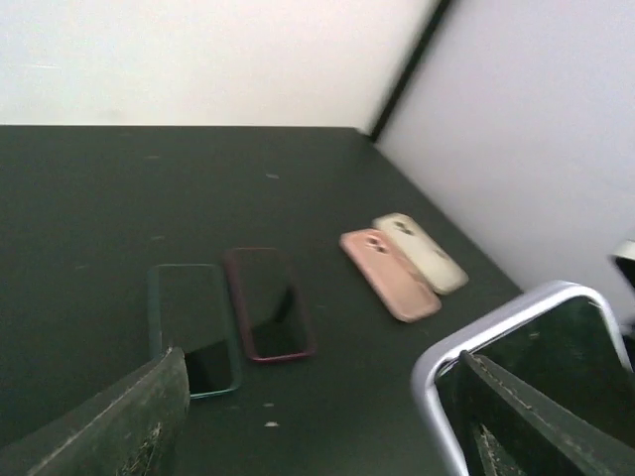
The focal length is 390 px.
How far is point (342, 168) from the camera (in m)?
0.720
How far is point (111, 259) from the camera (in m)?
0.406
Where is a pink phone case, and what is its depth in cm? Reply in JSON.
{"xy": [232, 267], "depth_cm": 45.0}
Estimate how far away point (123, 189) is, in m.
0.481
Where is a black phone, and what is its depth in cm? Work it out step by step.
Pixel: (189, 306)
Opposite edges: (150, 334), (234, 326)
Size in pixels = sqrt((234 - 150)**2 + (334 - 326)**2) = 84 px
Actual size ~ 7.9 cm
Depth = focal length * actual size / size in pixels = 390 * 7.9 / 84 = 36.7 cm
